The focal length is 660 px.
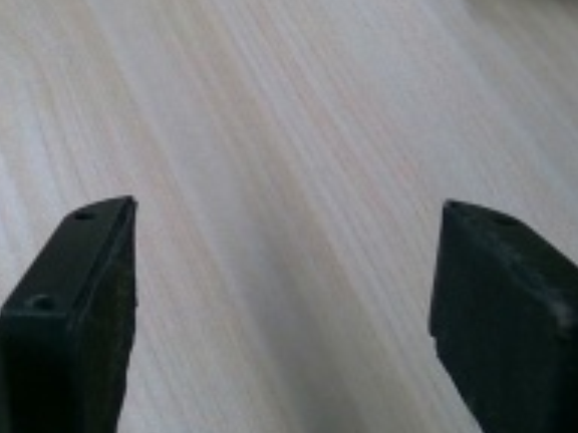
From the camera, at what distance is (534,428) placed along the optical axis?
78 millimetres

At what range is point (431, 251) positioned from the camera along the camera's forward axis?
165 millimetres

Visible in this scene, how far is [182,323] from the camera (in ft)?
0.532

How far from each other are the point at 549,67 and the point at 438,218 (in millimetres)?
50

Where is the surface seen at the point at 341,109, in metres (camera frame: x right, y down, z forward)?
(0.013, -0.028, 0.174)

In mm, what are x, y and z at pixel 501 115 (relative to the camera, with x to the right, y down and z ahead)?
(54, -26, 173)

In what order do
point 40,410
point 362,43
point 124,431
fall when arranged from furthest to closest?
point 362,43 → point 124,431 → point 40,410

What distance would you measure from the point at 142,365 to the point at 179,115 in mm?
66

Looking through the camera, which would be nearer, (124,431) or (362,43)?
(124,431)

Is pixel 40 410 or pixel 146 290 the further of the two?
pixel 146 290

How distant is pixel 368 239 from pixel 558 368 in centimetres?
9.4

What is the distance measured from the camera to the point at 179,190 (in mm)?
170

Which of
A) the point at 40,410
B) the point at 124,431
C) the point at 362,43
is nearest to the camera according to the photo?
the point at 40,410

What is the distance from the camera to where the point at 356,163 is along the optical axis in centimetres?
17.1

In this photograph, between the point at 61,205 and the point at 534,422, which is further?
the point at 61,205

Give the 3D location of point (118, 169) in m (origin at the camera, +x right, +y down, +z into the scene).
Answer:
(-0.046, -0.013, 0.172)

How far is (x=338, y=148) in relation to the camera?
0.172 m

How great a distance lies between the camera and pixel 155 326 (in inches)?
6.38

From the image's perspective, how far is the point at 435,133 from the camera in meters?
0.172

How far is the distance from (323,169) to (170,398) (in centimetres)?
6.9

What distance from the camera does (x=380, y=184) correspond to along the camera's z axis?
16.9cm

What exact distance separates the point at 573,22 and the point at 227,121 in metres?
0.095

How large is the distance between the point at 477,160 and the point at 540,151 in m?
0.016
